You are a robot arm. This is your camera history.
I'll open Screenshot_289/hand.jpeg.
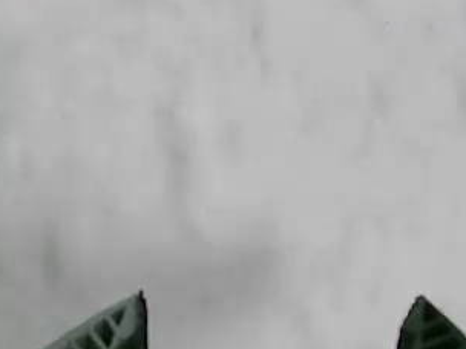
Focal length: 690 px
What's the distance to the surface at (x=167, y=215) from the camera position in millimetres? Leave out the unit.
169
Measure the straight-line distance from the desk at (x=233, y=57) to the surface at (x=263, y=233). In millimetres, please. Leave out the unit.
44
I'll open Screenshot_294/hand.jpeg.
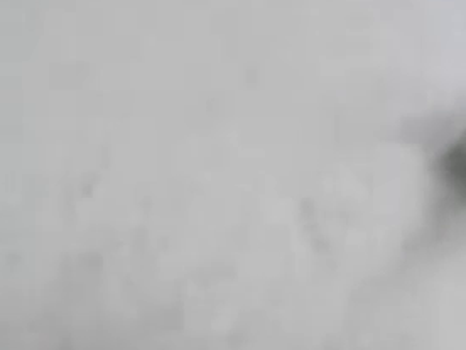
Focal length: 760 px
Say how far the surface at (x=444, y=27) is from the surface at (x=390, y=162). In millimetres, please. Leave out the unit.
54
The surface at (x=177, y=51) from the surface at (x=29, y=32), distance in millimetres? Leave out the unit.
51
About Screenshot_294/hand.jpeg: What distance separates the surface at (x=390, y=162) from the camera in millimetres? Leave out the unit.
251
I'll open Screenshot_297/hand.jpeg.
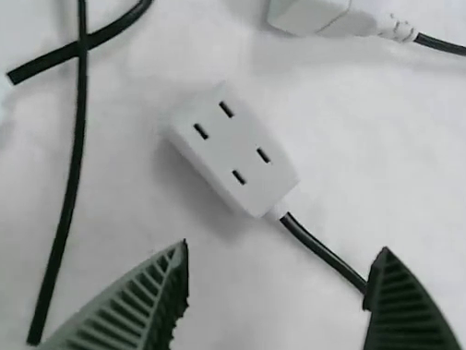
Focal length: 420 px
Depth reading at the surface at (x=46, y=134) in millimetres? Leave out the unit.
167
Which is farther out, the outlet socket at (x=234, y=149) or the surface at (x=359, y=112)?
surface at (x=359, y=112)
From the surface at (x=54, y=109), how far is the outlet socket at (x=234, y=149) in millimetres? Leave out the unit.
75
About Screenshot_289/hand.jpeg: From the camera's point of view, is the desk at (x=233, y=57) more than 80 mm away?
yes
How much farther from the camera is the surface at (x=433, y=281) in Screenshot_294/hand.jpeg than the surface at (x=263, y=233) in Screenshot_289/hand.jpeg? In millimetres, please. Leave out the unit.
69
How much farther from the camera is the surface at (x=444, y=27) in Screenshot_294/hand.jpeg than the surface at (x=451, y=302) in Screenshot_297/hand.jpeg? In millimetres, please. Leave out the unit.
60
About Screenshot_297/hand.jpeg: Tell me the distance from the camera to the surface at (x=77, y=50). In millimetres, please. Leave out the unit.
168
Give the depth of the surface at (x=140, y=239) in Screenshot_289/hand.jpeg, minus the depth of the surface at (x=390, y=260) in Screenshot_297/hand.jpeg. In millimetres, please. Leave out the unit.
46
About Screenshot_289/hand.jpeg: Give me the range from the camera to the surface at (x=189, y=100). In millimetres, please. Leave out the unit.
173
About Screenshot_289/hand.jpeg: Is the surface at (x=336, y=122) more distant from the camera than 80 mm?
yes
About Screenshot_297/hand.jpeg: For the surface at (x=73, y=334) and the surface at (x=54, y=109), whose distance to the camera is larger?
surface at (x=54, y=109)
